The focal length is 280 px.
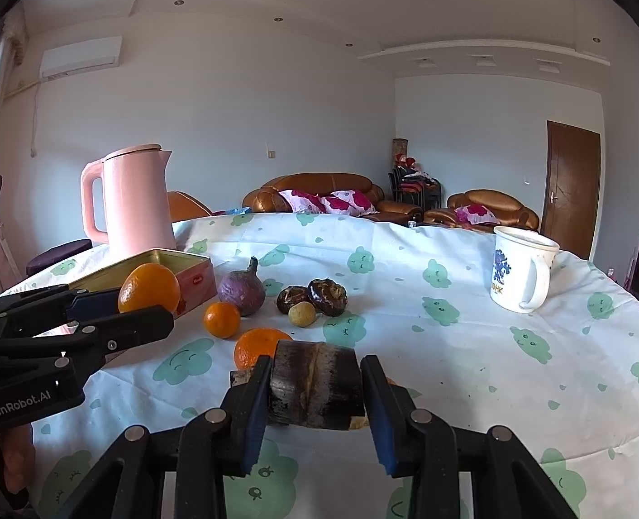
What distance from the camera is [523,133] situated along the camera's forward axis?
2903 mm

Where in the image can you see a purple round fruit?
(242, 289)

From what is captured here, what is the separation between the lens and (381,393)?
8.4cm

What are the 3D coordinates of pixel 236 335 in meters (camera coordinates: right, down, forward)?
(-0.079, 0.072, 0.250)

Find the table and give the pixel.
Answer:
[493, 364]

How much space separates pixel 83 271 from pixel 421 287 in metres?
0.629

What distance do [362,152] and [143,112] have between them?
3.022m

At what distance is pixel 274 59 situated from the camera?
8.672 feet

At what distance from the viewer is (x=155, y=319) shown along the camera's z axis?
122 millimetres

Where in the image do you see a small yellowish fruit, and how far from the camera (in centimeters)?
[301,315], 26.2 centimeters

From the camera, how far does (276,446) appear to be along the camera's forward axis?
135 millimetres

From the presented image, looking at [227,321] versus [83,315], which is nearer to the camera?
[83,315]

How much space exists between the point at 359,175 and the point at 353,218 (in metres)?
3.441

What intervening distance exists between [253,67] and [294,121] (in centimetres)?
86.0

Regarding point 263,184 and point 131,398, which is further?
point 263,184

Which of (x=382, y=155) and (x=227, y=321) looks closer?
(x=227, y=321)

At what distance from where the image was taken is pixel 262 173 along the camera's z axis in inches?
116.02

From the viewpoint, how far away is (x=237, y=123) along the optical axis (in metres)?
2.602

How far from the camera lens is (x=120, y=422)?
0.434 feet

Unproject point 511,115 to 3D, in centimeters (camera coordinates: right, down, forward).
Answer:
(278.3, -221.0, 294.7)

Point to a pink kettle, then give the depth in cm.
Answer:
(136,206), 40.6 cm

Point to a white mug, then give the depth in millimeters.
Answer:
[521,273], 275 millimeters
